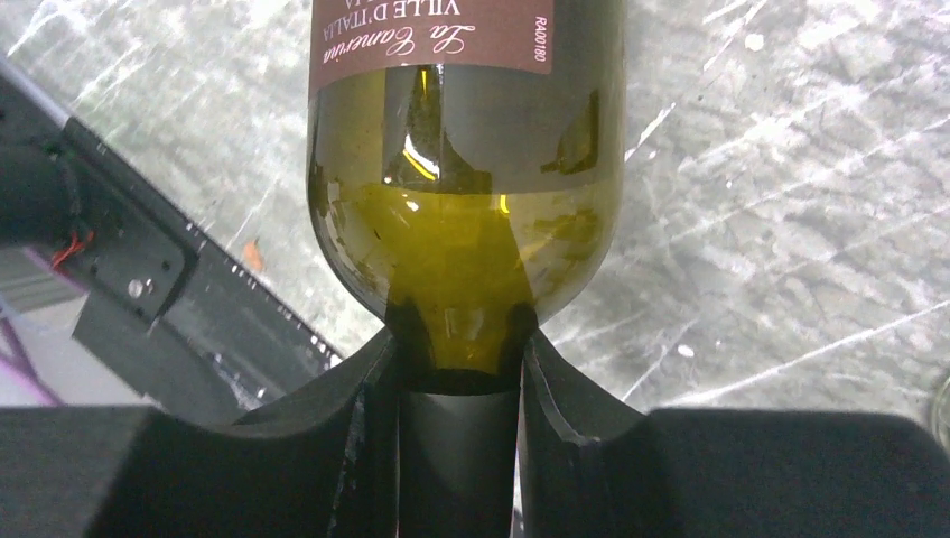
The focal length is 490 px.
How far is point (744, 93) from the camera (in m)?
0.212
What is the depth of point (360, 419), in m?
0.083
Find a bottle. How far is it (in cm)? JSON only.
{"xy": [466, 133], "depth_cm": 9.0}
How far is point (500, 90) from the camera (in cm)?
8.9
